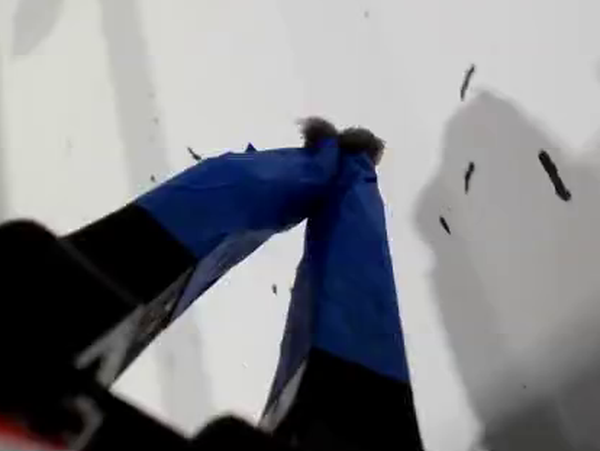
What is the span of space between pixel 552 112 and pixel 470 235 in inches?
1.63

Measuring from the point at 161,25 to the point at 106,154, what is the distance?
0.208 ft

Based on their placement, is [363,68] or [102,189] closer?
[363,68]

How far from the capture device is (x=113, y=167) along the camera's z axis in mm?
312

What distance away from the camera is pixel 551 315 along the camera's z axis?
0.190 m

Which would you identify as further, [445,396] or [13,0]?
[13,0]

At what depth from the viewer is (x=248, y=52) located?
0.259 meters

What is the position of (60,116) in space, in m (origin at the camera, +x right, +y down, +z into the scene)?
(-0.113, -0.052, 0.339)

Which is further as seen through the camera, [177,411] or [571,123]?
[177,411]

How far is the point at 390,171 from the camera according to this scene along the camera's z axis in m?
0.221

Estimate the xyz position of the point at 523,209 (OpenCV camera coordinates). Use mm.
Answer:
(61, -4, 194)

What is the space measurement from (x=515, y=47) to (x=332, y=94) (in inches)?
2.49

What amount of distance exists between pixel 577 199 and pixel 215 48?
0.488 ft

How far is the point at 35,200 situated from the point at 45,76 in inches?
2.41

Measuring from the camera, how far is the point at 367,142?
22.6 cm

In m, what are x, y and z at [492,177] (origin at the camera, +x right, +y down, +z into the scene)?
(0.054, -0.014, 0.199)

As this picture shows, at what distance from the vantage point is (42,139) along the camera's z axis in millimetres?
348

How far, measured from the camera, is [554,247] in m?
0.189

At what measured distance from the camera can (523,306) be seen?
0.638ft

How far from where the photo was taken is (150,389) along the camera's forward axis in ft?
0.981

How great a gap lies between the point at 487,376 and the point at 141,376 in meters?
0.157
